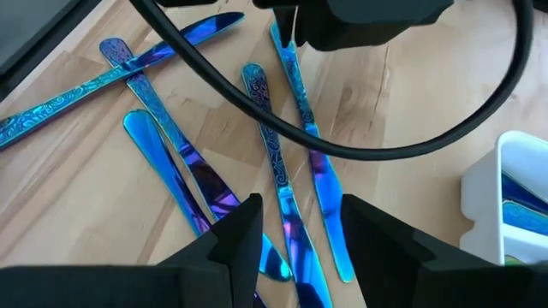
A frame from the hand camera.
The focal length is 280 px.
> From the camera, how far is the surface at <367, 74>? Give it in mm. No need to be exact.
260
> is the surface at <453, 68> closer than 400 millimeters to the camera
Yes.
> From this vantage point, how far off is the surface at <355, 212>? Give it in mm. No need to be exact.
90
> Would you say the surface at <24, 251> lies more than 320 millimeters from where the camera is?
No.
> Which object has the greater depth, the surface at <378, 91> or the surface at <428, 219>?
surface at <378, 91>
